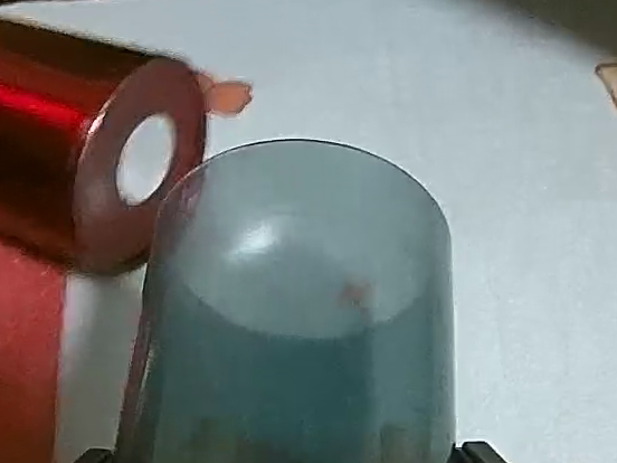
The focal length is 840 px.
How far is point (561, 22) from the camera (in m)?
0.35
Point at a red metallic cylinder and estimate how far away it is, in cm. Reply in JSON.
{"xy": [5, 128], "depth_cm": 20.9}
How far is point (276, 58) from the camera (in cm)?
32.2
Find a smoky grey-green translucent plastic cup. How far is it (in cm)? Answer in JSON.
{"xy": [284, 421], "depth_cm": 11.9}
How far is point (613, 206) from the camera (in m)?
0.26
